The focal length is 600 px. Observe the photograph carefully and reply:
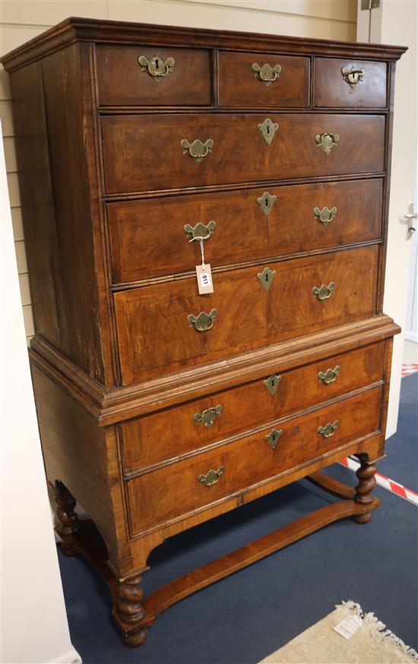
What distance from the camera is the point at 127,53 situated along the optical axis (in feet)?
4.91

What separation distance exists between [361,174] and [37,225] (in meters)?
1.10

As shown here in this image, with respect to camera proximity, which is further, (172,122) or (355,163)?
(355,163)

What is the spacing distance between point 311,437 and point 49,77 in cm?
146

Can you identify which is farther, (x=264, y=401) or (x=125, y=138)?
(x=264, y=401)

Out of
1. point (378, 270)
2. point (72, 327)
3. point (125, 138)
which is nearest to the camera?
point (125, 138)

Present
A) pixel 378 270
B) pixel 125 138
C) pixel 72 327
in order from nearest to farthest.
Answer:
pixel 125 138, pixel 72 327, pixel 378 270

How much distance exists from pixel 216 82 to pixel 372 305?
3.35 ft

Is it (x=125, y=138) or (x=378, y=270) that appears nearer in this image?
(x=125, y=138)

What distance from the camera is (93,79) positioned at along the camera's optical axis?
1.46m

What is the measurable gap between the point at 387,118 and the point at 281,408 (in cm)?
106

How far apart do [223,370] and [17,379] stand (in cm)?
62

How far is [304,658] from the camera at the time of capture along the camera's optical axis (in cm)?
189

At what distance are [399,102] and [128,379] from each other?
1.84 meters

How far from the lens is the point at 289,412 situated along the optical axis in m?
2.10

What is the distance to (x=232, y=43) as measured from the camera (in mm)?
1645

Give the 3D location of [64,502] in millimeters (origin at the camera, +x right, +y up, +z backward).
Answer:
(-558, -660, -2330)

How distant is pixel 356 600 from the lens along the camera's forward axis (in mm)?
2113

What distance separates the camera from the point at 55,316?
1943 mm

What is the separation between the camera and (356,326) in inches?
86.3

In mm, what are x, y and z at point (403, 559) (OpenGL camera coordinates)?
(746, -870, -2303)

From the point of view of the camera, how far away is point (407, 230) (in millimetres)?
2916

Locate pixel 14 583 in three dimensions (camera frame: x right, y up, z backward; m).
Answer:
(-0.55, -0.71, -1.70)
